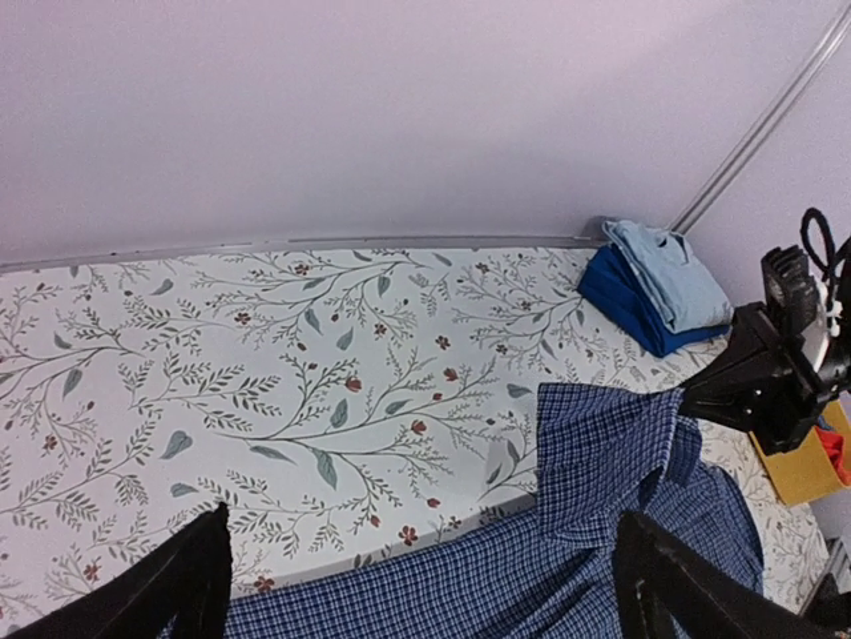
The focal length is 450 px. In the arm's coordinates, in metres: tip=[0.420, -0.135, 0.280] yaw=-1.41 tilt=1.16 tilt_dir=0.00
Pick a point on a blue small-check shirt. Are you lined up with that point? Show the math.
Blue small-check shirt: at (527, 575)
Going straight down, the gripper lands at: (300, 595)
Error right in the image ≈ 0.200 m
Error up in the image ≈ 0.025 m
Image right, in the arm's axes = (cos(yaw), sin(yaw)) = (cos(-1.41), sin(-1.41)) = (0.160, -0.987)
Image up, in the arm's axes = (-sin(yaw), cos(yaw)) = (0.987, 0.160)
Move = error right × image right + error up × image up = 0.200 × (0.160, -0.987) + 0.025 × (0.987, 0.160) = (0.057, -0.193) m
New position = tip + move = (0.420, -0.135) + (0.057, -0.193) = (0.477, -0.328) m
Distance to move = √(0.057² + (-0.193)²) = 0.201 m
Lined up (within 0.02 m)? 0.201 ≥ 0.02, so no
